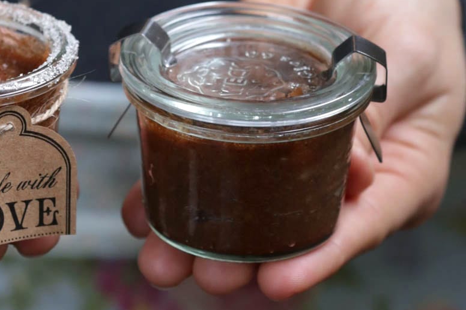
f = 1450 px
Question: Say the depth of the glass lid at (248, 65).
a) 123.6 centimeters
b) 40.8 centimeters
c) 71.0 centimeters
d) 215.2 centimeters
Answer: b

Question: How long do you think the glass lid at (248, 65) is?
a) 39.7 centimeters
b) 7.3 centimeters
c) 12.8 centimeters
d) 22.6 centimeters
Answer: b

